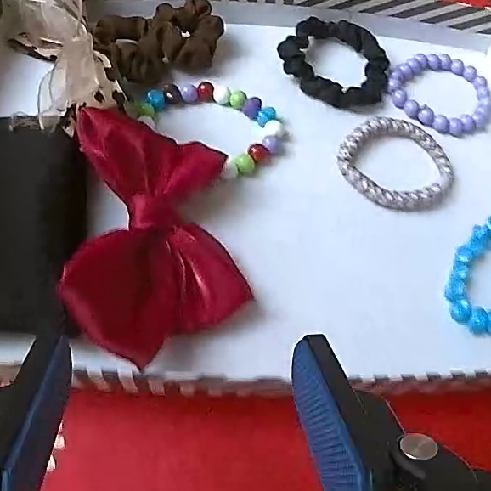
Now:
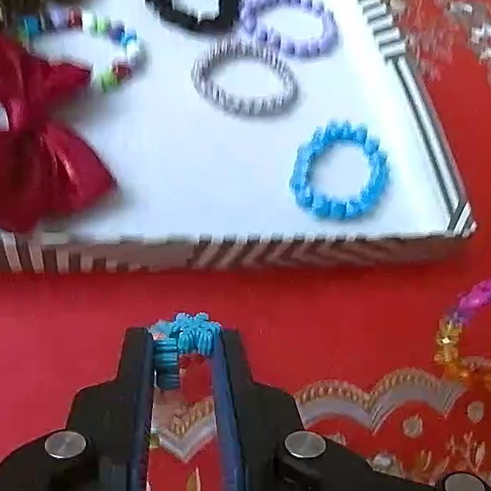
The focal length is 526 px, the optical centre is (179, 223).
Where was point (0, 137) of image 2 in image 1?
[119, 240]
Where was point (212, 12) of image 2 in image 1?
[358, 81]
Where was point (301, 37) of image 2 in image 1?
[455, 111]
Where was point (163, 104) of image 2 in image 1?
[306, 194]
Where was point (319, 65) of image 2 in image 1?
[475, 144]
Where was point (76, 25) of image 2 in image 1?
[207, 97]
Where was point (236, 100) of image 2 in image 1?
[388, 189]
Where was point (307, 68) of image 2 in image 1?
[461, 148]
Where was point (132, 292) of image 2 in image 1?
[264, 422]
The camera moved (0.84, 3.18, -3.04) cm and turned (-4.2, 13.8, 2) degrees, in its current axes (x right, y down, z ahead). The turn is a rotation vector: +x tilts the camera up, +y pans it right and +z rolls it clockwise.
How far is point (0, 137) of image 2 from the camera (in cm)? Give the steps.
In image 1: (119, 240)
Lens distortion: too large to triangulate
Depth by eye ≈ 21.3 cm
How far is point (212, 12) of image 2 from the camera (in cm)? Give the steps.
In image 1: (358, 81)
Lens distortion: too large to triangulate
Depth by eye ≈ 32.1 cm
